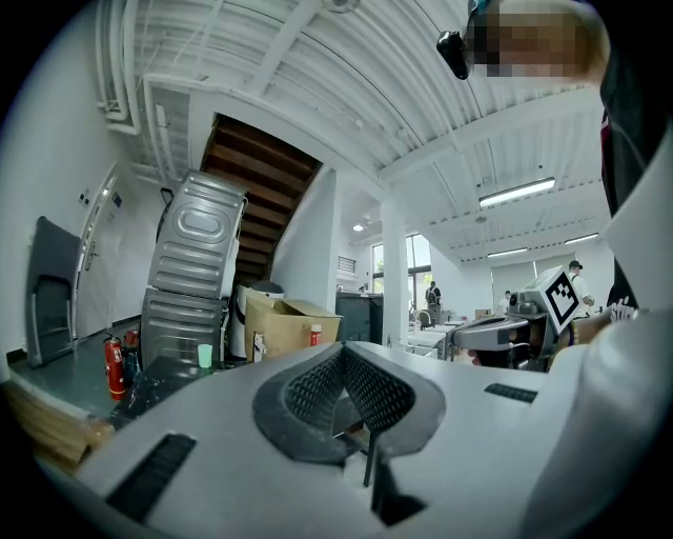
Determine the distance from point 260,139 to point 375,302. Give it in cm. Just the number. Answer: 236.1
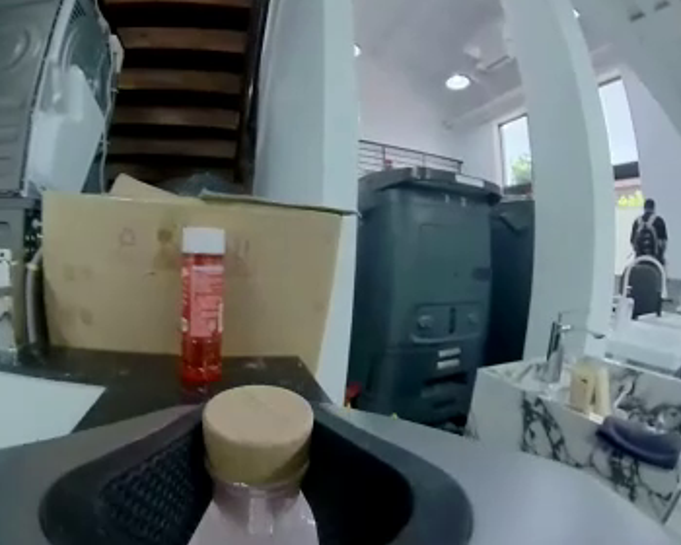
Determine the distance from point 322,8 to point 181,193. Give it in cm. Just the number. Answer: 95.5
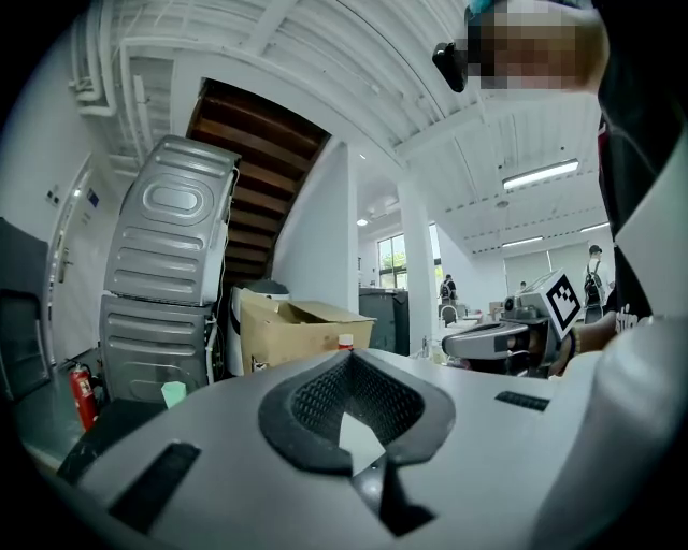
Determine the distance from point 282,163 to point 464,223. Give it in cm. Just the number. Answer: 400.3
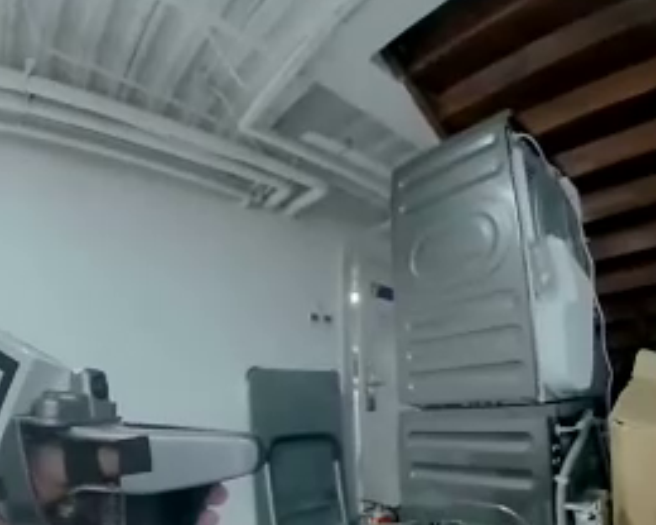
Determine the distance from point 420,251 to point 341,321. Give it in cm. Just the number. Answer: 177.3
